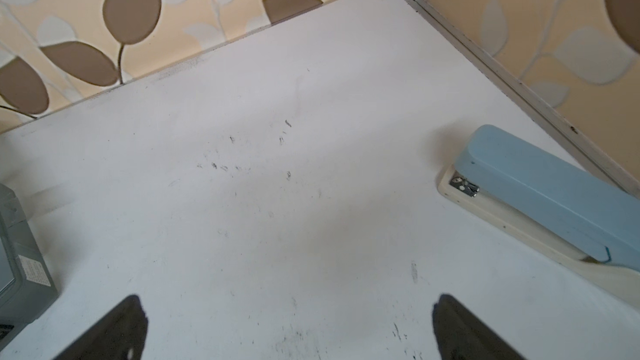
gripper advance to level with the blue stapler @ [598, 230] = 8.1 cm.
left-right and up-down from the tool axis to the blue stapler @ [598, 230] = Right 19.5 cm and down 3.8 cm.
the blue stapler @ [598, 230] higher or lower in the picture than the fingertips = Higher.
